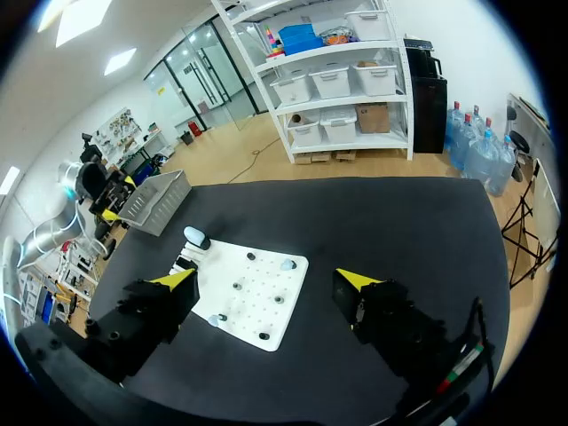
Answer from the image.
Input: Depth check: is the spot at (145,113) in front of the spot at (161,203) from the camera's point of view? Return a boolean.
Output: False
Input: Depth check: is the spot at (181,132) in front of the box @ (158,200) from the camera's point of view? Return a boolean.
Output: False
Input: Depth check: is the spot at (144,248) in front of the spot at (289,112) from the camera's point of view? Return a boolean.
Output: True
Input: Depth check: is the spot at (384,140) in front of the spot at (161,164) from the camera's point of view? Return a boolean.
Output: True
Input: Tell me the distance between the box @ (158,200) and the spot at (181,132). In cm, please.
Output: 470
